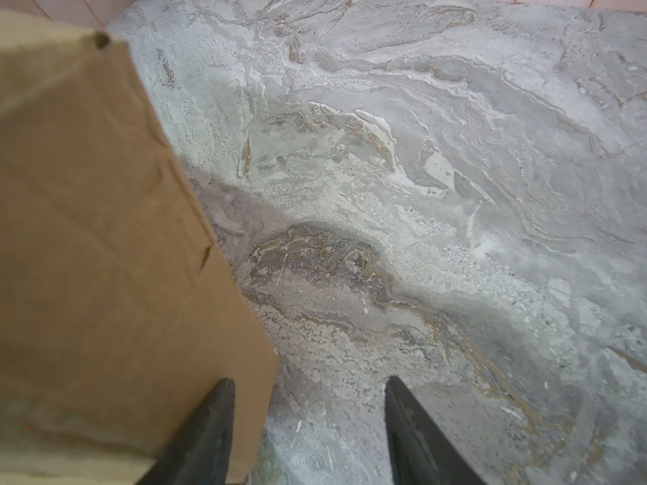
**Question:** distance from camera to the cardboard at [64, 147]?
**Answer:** 1.9 in

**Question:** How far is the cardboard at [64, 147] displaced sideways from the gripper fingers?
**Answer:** Left: 1.7 in

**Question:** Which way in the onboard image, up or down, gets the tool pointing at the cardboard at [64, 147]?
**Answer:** Up

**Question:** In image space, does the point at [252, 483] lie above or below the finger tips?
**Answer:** Below

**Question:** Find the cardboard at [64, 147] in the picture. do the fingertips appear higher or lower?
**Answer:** Lower

